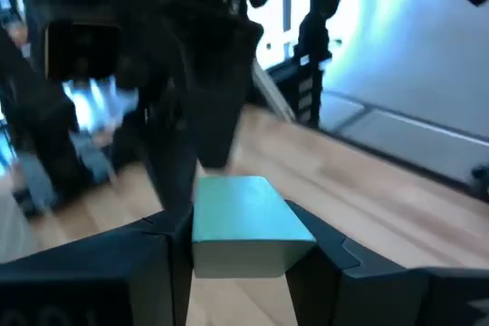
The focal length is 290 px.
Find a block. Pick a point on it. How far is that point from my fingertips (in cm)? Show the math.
Where the fingertips would meet: at (233, 217), depth ≈ 11.0 cm
Block: at (253, 239), depth ≈ 7.5 cm
Forward = object depth − fingertip depth = 7.5 − 11.0 = -3.5 cm
Right of the fingertips ≈ 0.2 cm
Down from the fingertips ≈ 0.0 cm
Total distance = √(forward² + right² + down²) = √((-3.5)² + 0.2² + 0.0²) = 3.5 cm
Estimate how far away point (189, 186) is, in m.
0.179
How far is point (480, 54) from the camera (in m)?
1.771
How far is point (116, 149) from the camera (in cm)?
50.8
